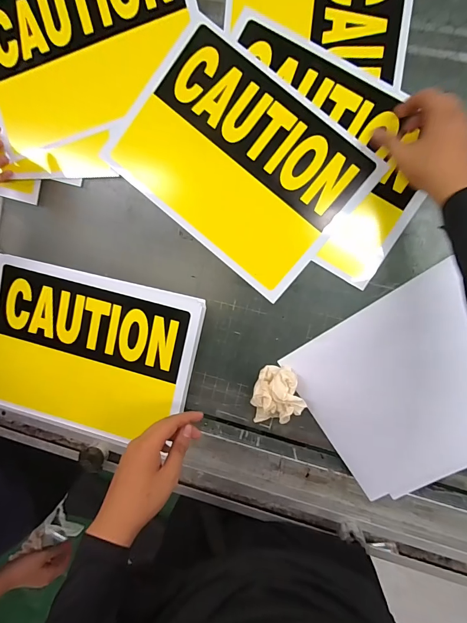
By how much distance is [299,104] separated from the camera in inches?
18.97

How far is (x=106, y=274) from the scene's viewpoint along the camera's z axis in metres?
0.548

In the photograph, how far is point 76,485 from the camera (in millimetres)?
759

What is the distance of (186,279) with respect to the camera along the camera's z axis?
53.0 centimetres

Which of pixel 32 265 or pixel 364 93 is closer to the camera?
pixel 364 93

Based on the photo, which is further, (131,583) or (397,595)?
(397,595)

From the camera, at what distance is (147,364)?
1.765 ft

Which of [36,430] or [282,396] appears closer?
[282,396]

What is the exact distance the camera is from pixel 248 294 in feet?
1.707

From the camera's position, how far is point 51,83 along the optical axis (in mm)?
532

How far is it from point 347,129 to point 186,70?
25.1 centimetres

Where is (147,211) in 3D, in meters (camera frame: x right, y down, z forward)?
(-0.135, -0.156, 0.527)

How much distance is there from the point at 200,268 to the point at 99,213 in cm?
18.9

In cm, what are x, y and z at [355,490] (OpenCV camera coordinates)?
(19.4, 28.3, 53.5)

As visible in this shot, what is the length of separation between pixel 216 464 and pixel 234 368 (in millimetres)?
165

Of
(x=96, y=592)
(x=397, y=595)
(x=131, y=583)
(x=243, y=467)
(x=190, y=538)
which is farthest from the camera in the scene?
(x=397, y=595)

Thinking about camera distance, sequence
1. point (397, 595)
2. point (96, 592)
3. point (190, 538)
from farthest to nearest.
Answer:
point (397, 595) > point (190, 538) > point (96, 592)

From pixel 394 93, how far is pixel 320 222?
0.194 meters

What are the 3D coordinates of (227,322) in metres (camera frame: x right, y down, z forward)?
(-0.009, 0.017, 0.531)

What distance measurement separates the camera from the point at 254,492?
0.553 meters

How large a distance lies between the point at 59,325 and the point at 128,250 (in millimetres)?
170

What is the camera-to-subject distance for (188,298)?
1.710 feet

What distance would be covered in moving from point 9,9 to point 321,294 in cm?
65.7
